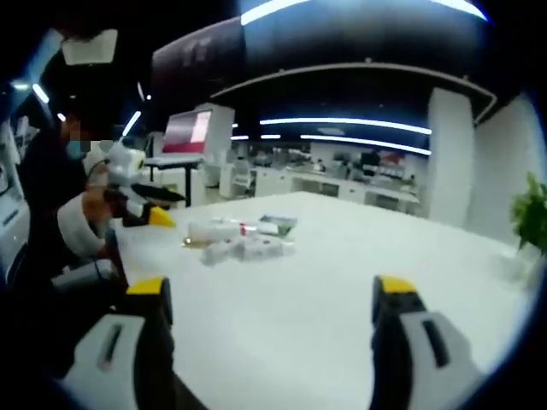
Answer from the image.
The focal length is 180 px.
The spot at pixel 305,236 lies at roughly 480 millimetres from the camera.
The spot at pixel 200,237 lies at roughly 379 millimetres from the camera.
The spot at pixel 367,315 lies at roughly 192 millimetres from the camera.
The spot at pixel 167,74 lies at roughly 645 millimetres from the camera.
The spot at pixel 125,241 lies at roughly 310 millimetres from the camera.
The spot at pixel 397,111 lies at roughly 2887 millimetres from the camera.
